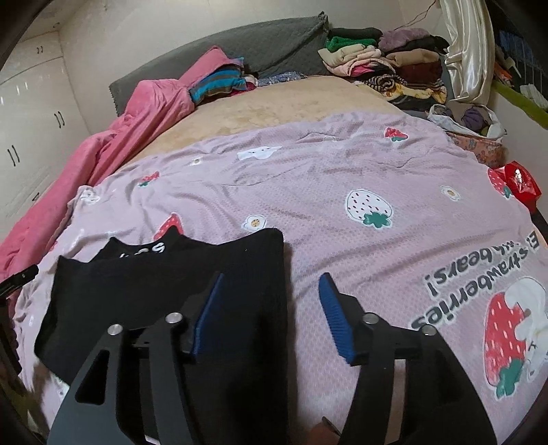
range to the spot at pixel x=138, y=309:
18.3 cm
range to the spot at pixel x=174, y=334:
6.8 cm
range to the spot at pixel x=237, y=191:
32.0 cm
